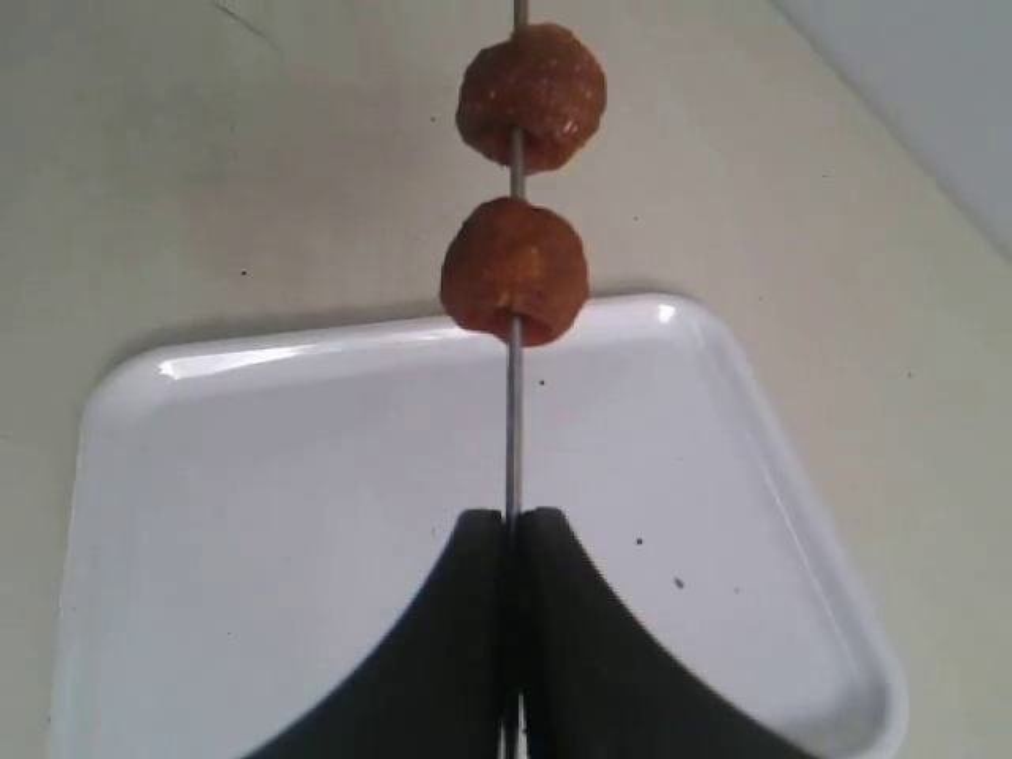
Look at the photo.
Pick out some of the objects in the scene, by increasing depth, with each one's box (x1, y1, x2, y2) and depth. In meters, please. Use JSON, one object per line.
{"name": "brown meatball", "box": [440, 198, 588, 346], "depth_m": 0.112}
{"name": "brown meatball", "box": [455, 24, 607, 174], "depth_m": 0.121}
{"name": "white tray", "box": [49, 296, 908, 759], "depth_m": 0.277}

